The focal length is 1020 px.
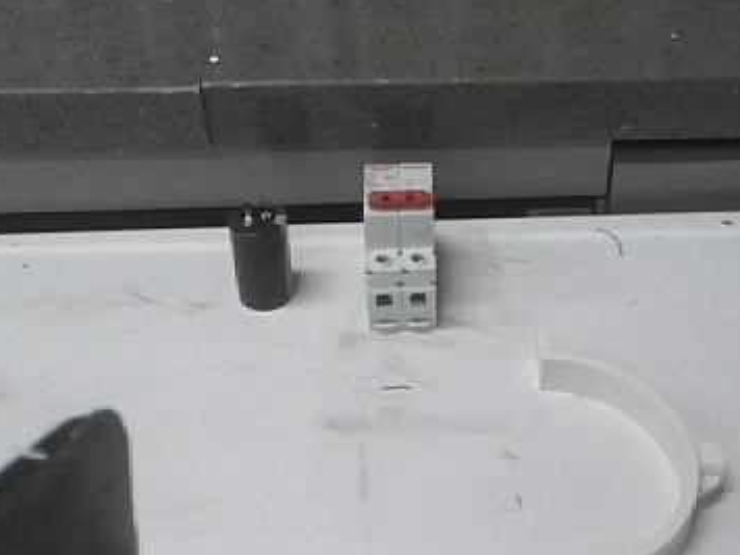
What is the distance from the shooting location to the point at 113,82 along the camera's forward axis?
54.5cm

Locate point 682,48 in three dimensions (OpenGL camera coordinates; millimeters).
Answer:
(173, 126, -548)

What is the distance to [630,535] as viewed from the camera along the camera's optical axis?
0.430 meters

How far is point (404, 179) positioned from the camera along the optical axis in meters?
0.511

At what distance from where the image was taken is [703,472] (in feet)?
1.430

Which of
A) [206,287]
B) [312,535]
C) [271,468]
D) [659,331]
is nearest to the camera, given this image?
[312,535]

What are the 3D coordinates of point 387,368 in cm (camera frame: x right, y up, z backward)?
(0.9, -4.5, -50.9)

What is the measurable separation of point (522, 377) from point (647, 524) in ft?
0.319

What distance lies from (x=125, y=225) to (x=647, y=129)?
1.003 ft

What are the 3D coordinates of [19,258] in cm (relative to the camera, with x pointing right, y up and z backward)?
(-19.4, 1.1, -58.9)

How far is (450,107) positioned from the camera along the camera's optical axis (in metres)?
0.541

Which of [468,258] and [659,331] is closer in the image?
[659,331]

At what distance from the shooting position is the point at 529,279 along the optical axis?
55.5cm

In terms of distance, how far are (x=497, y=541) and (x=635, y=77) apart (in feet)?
0.822

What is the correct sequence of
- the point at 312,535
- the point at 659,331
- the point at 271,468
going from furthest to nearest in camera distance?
the point at 659,331 → the point at 271,468 → the point at 312,535

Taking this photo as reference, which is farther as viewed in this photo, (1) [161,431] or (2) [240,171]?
(2) [240,171]

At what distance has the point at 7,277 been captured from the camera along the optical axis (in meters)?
0.577

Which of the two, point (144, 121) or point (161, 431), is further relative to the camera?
point (144, 121)

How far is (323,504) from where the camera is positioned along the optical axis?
17.76 inches

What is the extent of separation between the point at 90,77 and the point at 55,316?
12.6 cm

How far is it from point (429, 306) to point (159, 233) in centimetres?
17.7

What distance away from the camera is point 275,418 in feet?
1.607

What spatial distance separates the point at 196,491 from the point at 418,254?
15.0cm
